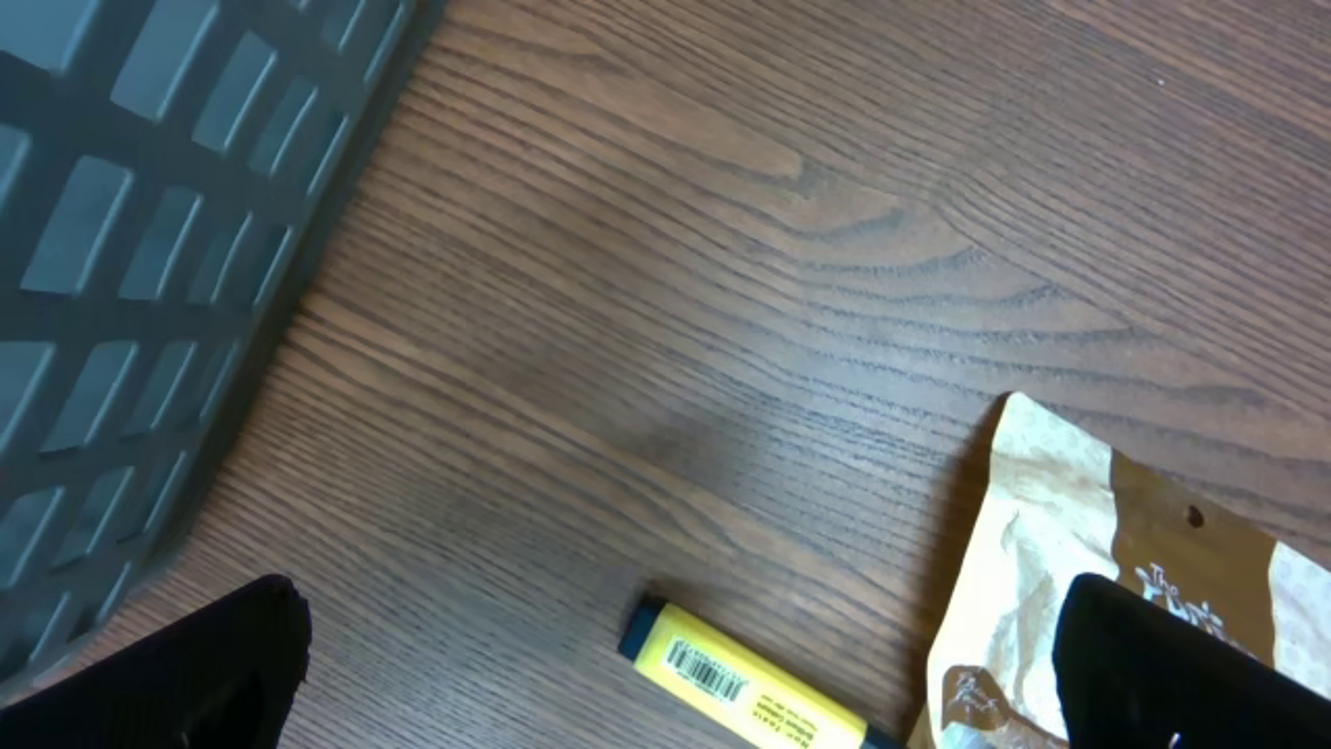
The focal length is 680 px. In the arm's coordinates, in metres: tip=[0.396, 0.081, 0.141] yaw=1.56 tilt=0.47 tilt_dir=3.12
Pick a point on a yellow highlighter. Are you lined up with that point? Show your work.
Yellow highlighter: pixel (687, 656)
Where the gripper would land: (662, 478)
Error right in the picture ≈ 0.010 m
Error up in the picture ≈ -0.057 m
Picture right, in the arm's axes = (cos(yaw), sin(yaw)) = (cos(1.56), sin(1.56)) = (0.011, 1.000)
Picture up, in the arm's axes = (-sin(yaw), cos(yaw)) = (-1.000, 0.011)
Move = error right × picture right + error up × picture up = 0.010 × (0.011, 1.000) + (-0.057) × (-1.000, 0.011) = (0.057, 0.009) m
Goal = tip + move = (0.396, 0.081) + (0.057, 0.009) = (0.453, 0.090) m
Distance to move = √(0.057² + 0.009²) = 0.058 m
Lined up (within 0.02 m)? 0.058 ≥ 0.02, so no
